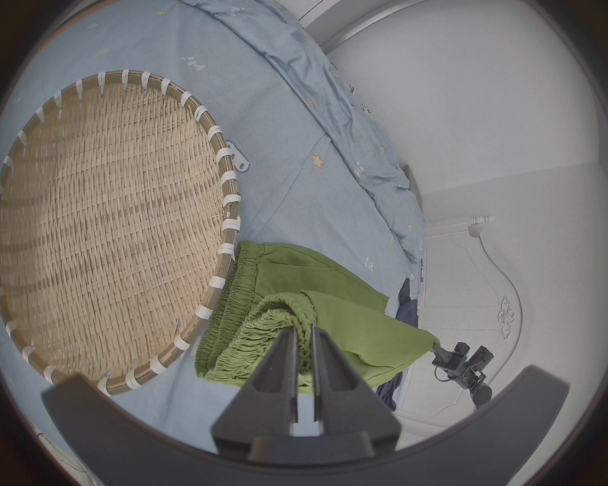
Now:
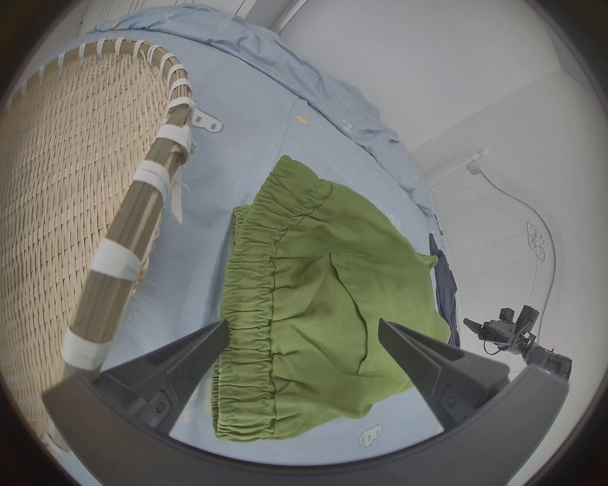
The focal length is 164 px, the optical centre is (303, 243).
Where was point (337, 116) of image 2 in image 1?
[353, 159]
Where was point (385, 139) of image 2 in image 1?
[392, 186]
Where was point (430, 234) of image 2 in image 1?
[407, 279]
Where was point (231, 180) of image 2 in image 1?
[244, 218]
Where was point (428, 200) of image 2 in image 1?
[416, 249]
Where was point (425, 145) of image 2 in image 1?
[438, 193]
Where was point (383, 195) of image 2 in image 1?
[367, 239]
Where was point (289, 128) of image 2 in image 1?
[302, 171]
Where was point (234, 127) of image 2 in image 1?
[257, 169]
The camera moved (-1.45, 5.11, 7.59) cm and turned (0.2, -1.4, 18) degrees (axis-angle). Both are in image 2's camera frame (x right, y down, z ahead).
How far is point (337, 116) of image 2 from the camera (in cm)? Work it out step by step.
Same point in image 1: (353, 159)
Lens distortion: too large to triangulate
Depth by eye ≈ 35.4 cm
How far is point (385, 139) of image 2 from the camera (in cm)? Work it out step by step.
Same point in image 1: (392, 186)
Lens distortion: too large to triangulate
Depth by eye ≈ 45.2 cm
